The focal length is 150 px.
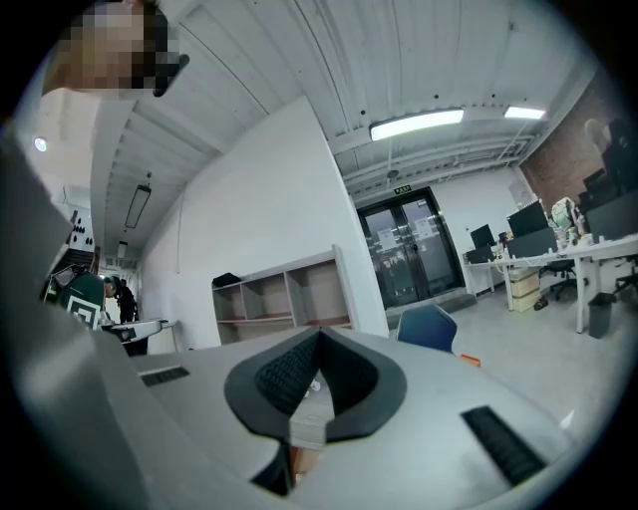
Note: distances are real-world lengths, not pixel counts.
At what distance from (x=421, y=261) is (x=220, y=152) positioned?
3.800m

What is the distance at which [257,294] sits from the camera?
84.9 centimetres

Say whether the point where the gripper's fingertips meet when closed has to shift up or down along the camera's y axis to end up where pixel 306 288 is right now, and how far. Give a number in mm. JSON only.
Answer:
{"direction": "down", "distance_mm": 149}

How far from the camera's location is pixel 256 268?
90.4 cm

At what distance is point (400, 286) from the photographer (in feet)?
9.356

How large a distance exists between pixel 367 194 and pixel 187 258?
125.33 inches

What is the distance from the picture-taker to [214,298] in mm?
846

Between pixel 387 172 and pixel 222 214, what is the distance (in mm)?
2332

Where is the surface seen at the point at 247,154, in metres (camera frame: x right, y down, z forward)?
(-0.658, -0.854, 1.130)

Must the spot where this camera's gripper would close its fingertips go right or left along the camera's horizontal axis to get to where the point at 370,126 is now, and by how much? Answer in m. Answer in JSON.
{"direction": "right", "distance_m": 0.487}

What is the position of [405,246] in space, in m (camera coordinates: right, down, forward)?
(1.790, -0.070, 2.930)

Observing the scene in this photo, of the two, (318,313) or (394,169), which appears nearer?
(318,313)

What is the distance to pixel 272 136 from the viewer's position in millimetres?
1057

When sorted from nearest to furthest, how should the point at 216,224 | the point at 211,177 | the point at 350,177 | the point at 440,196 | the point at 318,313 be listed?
the point at 318,313
the point at 216,224
the point at 211,177
the point at 350,177
the point at 440,196

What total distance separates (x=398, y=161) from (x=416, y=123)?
0.947 metres

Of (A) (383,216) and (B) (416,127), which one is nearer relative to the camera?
(B) (416,127)

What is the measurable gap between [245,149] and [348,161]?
1534 mm

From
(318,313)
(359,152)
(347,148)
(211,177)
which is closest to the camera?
(318,313)

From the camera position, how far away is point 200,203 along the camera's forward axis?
4.302ft

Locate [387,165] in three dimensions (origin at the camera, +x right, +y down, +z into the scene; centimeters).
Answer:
(103.9, -132.0, 205.0)

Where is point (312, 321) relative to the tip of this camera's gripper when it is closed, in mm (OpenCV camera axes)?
(-36, 310, 607)

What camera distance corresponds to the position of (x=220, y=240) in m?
1.077

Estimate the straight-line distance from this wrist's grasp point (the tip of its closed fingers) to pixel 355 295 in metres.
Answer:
0.616

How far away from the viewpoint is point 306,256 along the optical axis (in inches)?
31.28

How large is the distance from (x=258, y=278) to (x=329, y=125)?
1.833 metres

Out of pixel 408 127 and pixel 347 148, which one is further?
pixel 347 148

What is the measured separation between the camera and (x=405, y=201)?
119.82 inches
